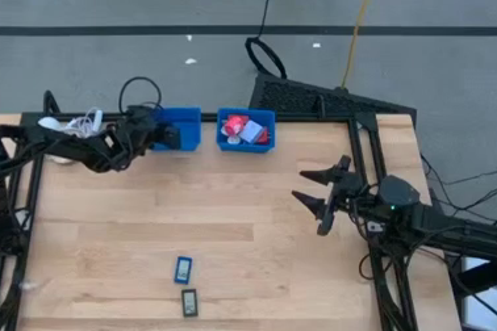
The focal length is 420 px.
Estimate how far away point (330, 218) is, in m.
0.856
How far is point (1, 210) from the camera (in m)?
0.862
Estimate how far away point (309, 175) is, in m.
0.932
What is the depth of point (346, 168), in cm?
90.8
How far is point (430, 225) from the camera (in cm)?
84.5
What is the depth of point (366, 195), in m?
0.881
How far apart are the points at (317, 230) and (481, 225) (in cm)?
31.6
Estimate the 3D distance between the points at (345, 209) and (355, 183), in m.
0.082
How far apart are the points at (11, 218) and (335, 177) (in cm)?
71.0
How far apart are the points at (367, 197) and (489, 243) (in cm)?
23.9
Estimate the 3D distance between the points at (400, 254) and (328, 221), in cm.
22.2
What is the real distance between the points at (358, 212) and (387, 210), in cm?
6.6
